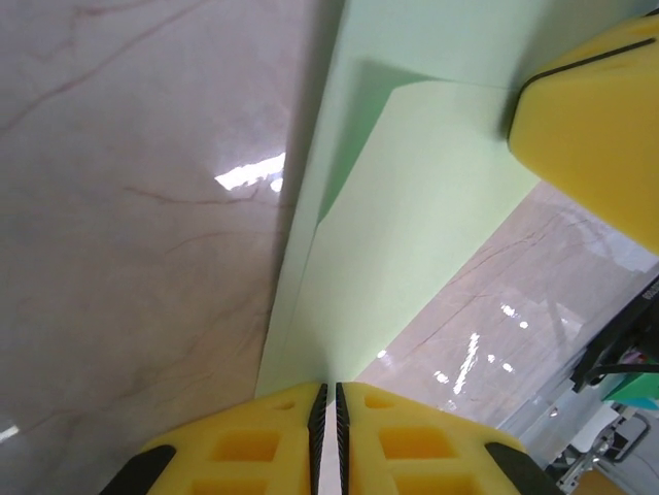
### Estimate the distance from the camera to the paper at x=412, y=236. Measure in m. Just the number.
0.084

### Tell me how far into the scene the surface at x=425, y=100 sits, measured from the camera. Measure in m. Just the number.
0.066

### Tell me the distance between the camera and the surface at x=564, y=123. Measure in m. Just the number.
0.073

### Which is the far one, the surface at x=221, y=38 or the surface at x=458, y=410?
surface at x=458, y=410

### i need the depth for the surface at x=474, y=164
Measure in m. Just the number.
0.084

### If I drew a straight line from the paper at x=412, y=236 to the surface at x=564, y=123, how long would it be? Measure in m. Just the number.
0.034

### How far is the surface at x=454, y=307 to the surface at x=474, y=164? Measure in m. Just the number.
0.048

